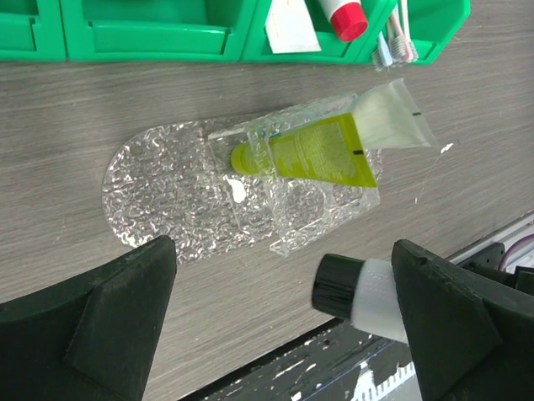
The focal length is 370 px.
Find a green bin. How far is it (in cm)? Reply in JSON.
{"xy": [121, 28], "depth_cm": 23.0}
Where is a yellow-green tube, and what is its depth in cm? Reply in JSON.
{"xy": [317, 152], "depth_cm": 22.5}
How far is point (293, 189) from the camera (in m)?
0.264
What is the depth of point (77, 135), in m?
0.261
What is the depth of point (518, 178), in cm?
59.7
